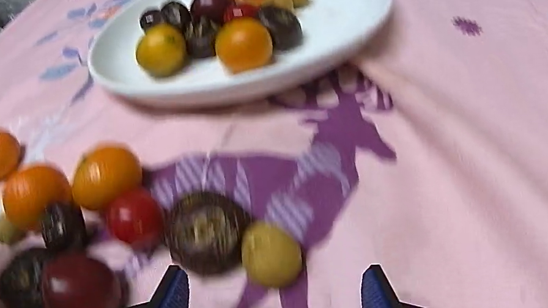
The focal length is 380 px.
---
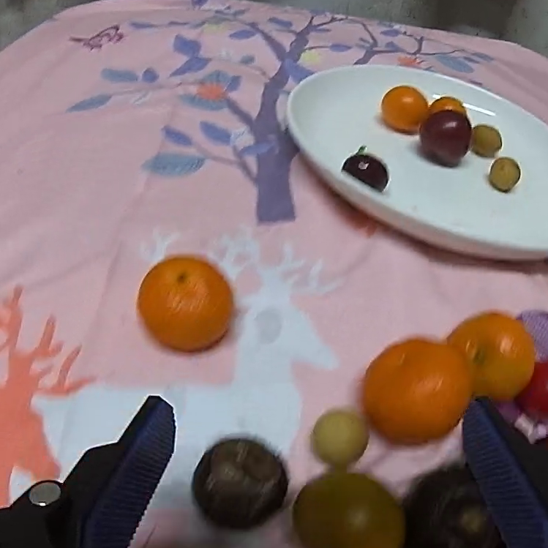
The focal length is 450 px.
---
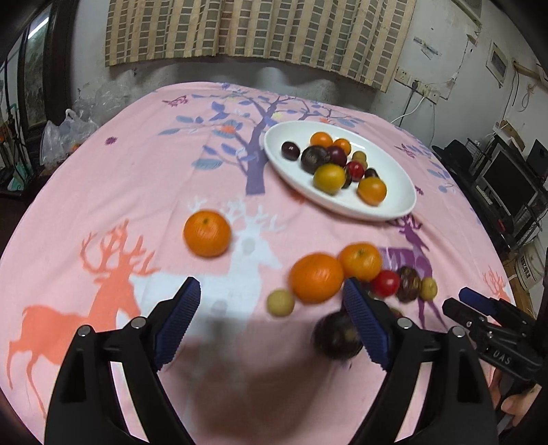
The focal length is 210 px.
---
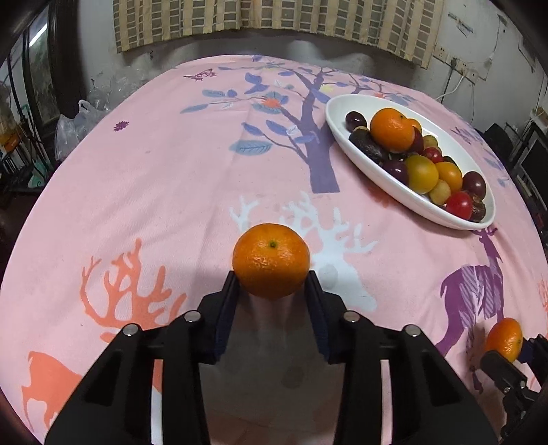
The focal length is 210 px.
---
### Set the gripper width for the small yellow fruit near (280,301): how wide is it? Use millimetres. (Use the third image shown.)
23 mm wide.

